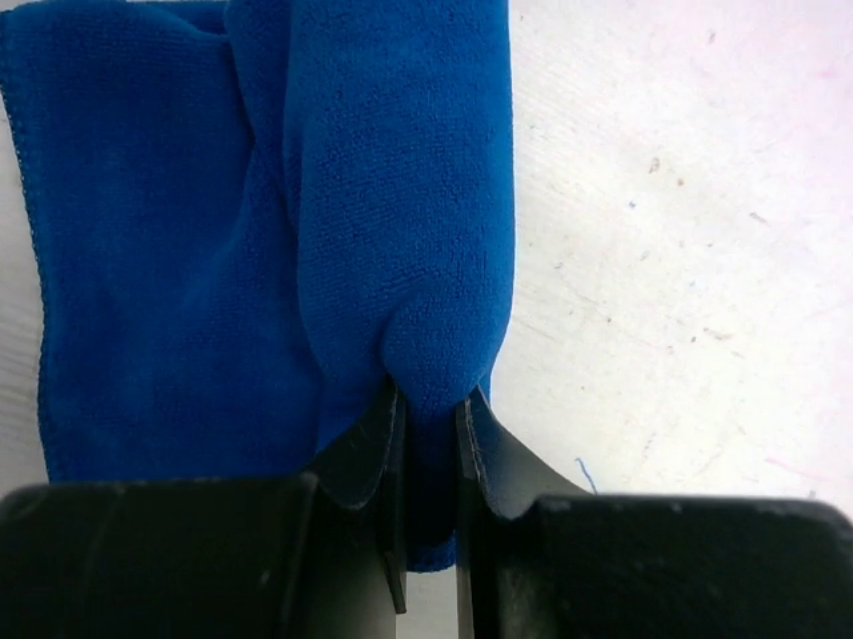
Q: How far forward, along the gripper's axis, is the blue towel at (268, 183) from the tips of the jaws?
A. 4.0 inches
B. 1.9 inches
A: B.
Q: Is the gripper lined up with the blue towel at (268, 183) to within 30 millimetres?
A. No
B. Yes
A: A.
